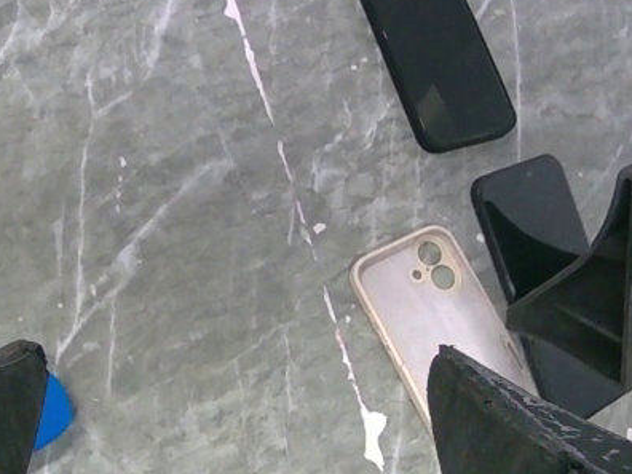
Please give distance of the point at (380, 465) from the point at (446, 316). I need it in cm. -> 10.3
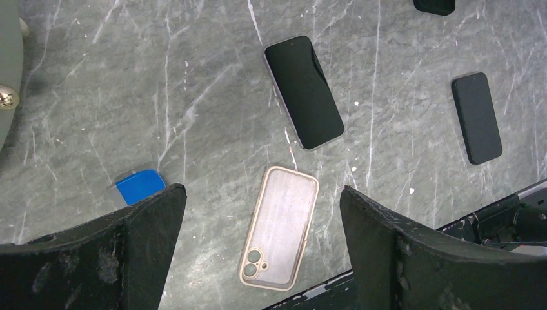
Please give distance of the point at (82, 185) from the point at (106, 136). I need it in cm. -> 5.8
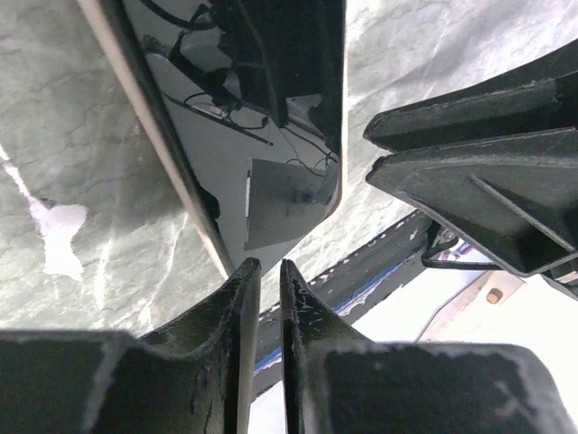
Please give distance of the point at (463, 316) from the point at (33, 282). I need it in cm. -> 82.9
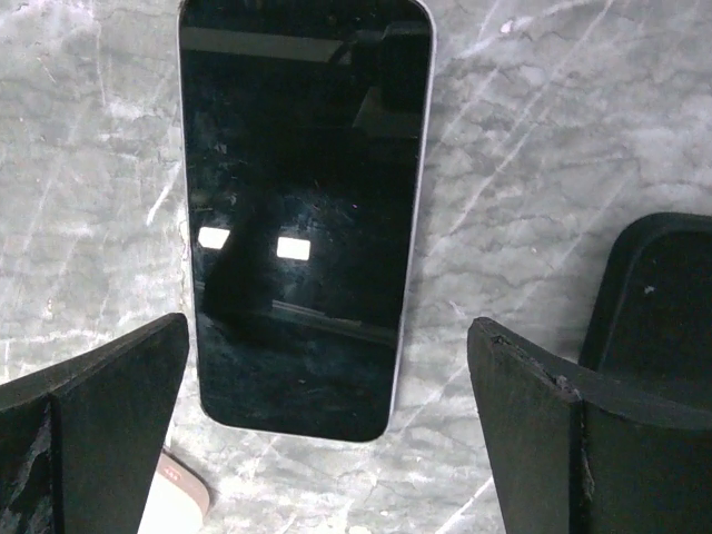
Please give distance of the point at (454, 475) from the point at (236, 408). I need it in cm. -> 8.8
